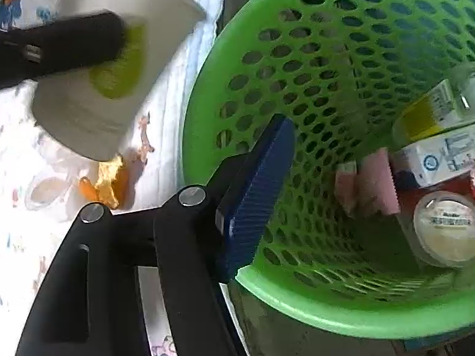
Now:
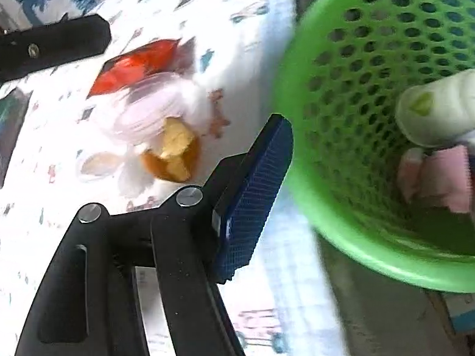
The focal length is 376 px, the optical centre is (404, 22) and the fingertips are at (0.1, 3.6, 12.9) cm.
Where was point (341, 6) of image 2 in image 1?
[257, 26]
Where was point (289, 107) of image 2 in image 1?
[200, 136]
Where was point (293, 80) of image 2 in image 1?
[204, 106]
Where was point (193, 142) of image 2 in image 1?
[121, 170]
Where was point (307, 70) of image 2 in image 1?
[221, 95]
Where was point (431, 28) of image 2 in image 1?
[356, 43]
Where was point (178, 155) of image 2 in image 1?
[109, 183]
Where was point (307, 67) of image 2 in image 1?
[221, 92]
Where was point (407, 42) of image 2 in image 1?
[330, 58]
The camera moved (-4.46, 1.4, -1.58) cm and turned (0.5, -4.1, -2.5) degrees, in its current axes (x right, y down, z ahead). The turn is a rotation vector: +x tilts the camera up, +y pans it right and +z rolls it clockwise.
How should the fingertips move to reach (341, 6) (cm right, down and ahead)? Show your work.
In image 1: (257, 26)
Lens distortion: too large to triangulate
Estimated depth ≈ 29.4 cm
Right of the camera = (x − centre x) × depth ÷ focal length = (341 − 404) × 29.4 ÷ 376 = -4.9 cm
Down from the camera = (y − centre y) × depth ÷ focal length = (6 − 22) × 29.4 ÷ 376 = -1.3 cm
From the fingertips = (right, down, depth) − fingertips = (-4.9, -1.3, 29.4) − (0.1, 3.6, 12.9) = (-5.0, -4.9, 16.5) cm
Would closing now pinch that exact spot? no
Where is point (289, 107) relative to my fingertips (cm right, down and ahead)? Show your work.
In image 1: (200, 136)
Lens distortion: too large to triangulate
Estimated depth ≈ 22.7 cm
Right of the camera ≈ -7.3 cm
Down from the camera ≈ 5.4 cm
From the fingertips = (right, down, depth) − fingertips = (-7.3, 5.4, 22.7) − (0.1, 3.6, 12.9) = (-7.4, 1.8, 9.8) cm
Would closing now pinch that exact spot? no
